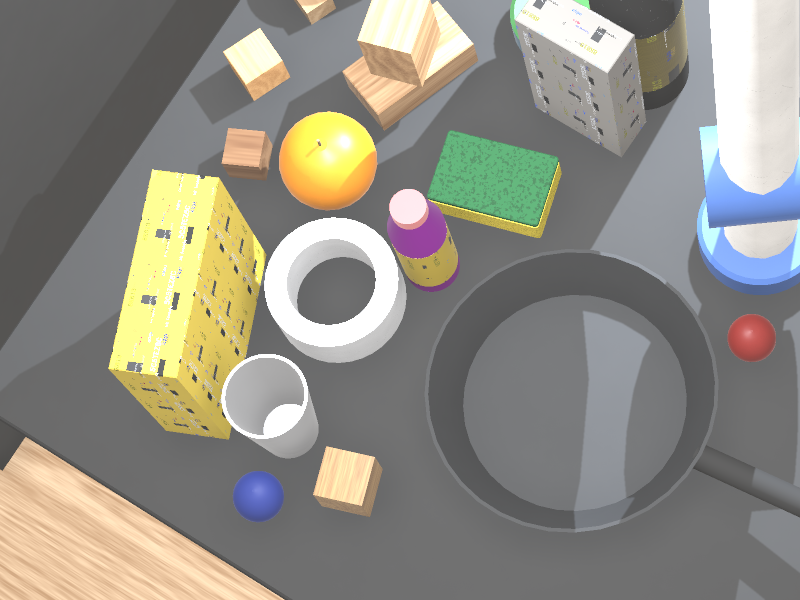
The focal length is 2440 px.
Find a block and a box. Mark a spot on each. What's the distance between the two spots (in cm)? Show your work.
Block: at (348, 481), depth ≈ 199.2 cm
Box: at (583, 71), depth ≈ 194.6 cm
Gap in the image plane ≈ 38.1 cm
Depth gap = 199.2 − 194.6 = 4.6 cm
Total distance = √(gap in the image plane² + depth gap²) = √(38.1² + 4.6²) = 38.4 cm
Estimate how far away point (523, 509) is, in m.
1.983
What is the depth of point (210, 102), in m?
2.160
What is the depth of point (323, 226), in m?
2.056
